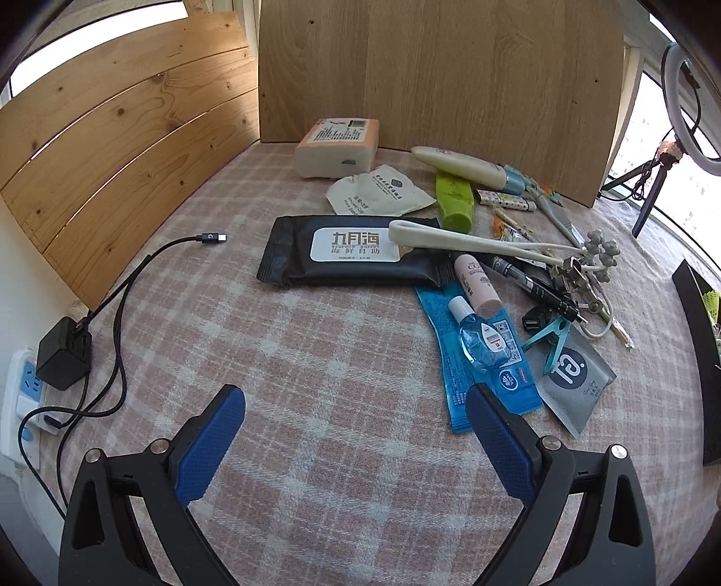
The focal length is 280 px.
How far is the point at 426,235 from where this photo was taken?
0.194m

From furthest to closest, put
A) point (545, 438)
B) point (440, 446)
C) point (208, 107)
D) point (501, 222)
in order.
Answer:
point (208, 107)
point (501, 222)
point (440, 446)
point (545, 438)

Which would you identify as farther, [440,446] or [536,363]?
[536,363]

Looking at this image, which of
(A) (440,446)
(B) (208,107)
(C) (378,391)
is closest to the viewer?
(A) (440,446)

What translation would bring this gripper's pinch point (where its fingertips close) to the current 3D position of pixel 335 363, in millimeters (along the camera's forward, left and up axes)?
(39, 13, -1)

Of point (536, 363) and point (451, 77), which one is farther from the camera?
point (451, 77)

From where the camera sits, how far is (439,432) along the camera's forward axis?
0.143 m

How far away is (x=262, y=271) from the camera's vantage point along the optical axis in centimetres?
19.8

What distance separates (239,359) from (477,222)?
0.248 meters

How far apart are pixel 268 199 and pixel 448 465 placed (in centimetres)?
29.1

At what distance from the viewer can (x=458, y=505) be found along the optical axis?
0.381ft

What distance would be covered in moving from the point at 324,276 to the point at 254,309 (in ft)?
0.185

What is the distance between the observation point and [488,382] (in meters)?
0.155

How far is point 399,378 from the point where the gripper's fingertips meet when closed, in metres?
0.043

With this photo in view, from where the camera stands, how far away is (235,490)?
0.396 feet

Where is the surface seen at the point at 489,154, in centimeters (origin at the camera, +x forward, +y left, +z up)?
(31.0, -18.3, 20.8)

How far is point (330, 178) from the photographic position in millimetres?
294

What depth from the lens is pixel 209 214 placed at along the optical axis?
0.267m

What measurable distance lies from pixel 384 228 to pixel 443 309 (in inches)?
3.30

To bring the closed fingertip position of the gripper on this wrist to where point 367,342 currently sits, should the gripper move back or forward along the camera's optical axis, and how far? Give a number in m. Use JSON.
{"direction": "forward", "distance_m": 0.047}

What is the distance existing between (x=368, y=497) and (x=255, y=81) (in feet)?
1.838

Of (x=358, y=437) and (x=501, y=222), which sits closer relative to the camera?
(x=358, y=437)

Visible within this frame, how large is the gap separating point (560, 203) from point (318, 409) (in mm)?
390

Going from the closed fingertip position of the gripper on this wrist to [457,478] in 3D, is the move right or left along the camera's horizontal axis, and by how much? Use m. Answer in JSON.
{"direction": "right", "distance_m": 0.057}

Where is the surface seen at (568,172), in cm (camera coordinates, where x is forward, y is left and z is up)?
(27.8, -30.6, 19.3)

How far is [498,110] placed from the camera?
26.2 cm

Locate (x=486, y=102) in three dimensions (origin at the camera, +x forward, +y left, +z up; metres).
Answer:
(0.261, -0.170, 0.267)
